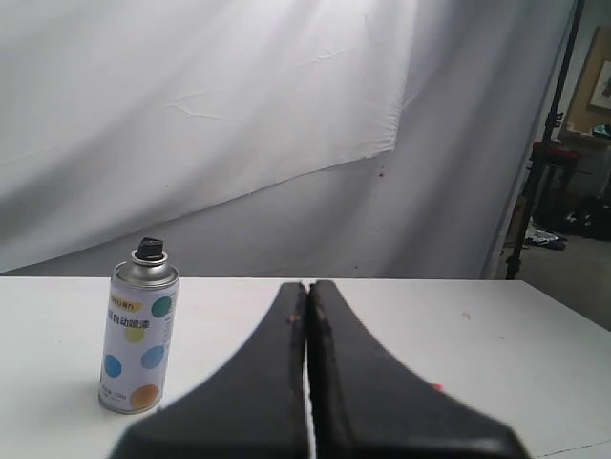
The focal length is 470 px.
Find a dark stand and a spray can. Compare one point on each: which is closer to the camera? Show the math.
Dark stand: pixel (540, 158), depth ~ 130.4 cm
Spray can: pixel (140, 330), depth ~ 42.2 cm
Compare the depths: 42.2 < 130.4
Answer: spray can
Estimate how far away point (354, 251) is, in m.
1.196
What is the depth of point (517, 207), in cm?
136.8
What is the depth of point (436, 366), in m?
0.623
